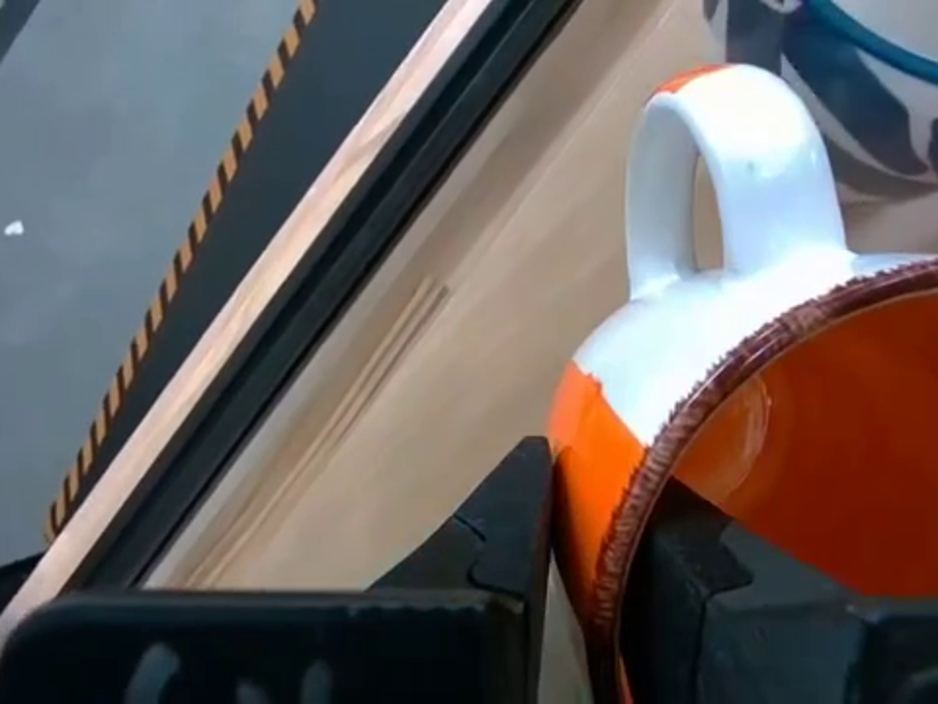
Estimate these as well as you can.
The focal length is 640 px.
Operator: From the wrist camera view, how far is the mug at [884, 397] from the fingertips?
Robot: 54 millimeters
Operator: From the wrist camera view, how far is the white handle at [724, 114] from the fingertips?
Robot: 60 millimeters
